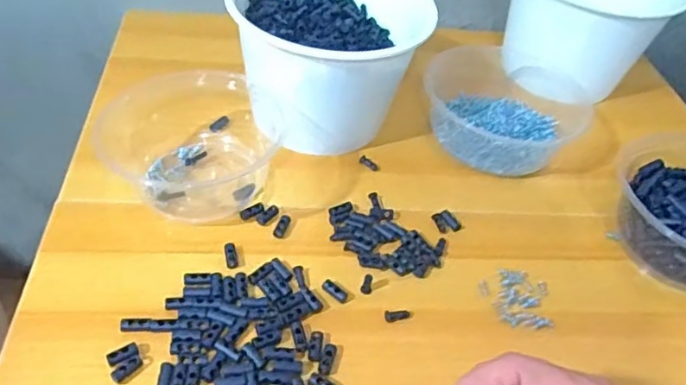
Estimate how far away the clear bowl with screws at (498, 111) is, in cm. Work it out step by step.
Edges: (429, 109), (594, 109)
True span ≈ 15.0 cm
Span in the image = 594 − 429 = 165 px
Focal length ≈ 590 px
Depth = focal length × true span / span in the image = 590 × 15.0 / 165 = 53.6 cm
